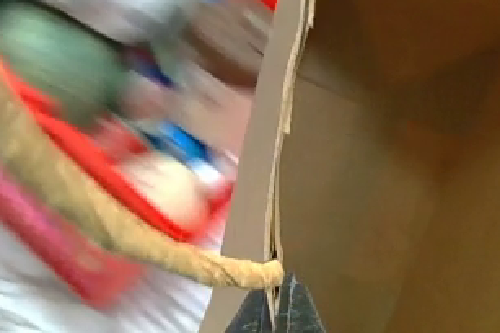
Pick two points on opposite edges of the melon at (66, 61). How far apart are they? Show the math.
Real span ≈ 12.2 cm
Opposite edges: (5, 4), (108, 101)
Apparent span = √((108 − 5)² + (101 − 4)²) = 141 px
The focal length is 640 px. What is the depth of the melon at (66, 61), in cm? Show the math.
Depth = focal length × real span / apparent span = 640 × 12.2 / 141 = 55.4 cm
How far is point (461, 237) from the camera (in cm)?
27.6
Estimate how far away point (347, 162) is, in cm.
29.7
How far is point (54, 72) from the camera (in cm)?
55.3
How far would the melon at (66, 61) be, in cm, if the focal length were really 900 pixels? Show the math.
Depth = focal length × real span / apparent span = 900 × 12.2 / 141 = 77.9 cm
